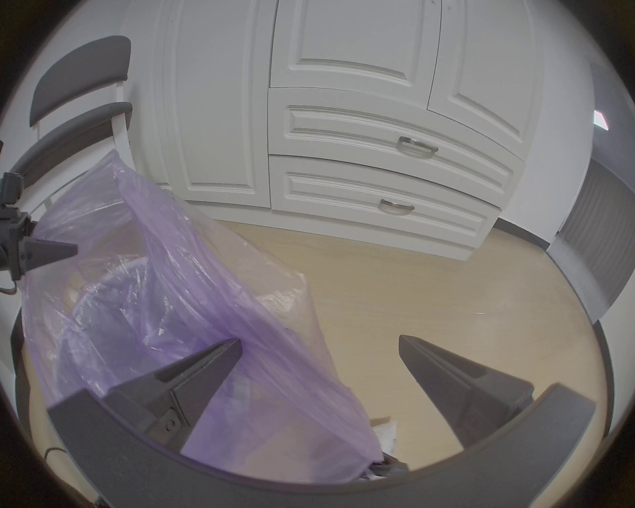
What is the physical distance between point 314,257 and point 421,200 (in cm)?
37.2

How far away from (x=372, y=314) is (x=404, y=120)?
1.594ft

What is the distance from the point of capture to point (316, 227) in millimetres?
595

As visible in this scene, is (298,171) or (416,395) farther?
(298,171)

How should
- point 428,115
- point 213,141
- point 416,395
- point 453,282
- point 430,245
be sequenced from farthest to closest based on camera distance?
1. point 430,245
2. point 453,282
3. point 213,141
4. point 428,115
5. point 416,395

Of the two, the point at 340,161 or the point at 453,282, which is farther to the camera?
the point at 453,282

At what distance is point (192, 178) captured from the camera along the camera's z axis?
513mm

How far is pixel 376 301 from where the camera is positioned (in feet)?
1.374

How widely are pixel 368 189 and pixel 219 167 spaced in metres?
0.481

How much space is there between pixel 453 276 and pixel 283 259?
0.591 meters

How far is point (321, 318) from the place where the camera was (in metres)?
0.373

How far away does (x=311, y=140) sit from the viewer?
400 millimetres

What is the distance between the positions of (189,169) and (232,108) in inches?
11.02

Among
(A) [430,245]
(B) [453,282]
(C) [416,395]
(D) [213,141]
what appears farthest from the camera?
(A) [430,245]

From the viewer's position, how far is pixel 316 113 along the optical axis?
353 mm

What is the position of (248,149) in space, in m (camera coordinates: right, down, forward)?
(-0.201, -0.308, 0.435)

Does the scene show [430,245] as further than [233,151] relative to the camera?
Yes

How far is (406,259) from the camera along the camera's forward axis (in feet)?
1.839

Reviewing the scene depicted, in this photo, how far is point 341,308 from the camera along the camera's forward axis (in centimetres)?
39.8

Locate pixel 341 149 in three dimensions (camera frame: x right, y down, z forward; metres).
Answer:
(0.065, -0.274, 0.407)

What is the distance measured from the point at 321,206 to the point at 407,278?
35.0 cm

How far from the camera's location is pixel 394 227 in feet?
1.756

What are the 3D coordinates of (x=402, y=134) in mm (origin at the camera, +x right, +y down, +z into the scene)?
(215, -302, 351)
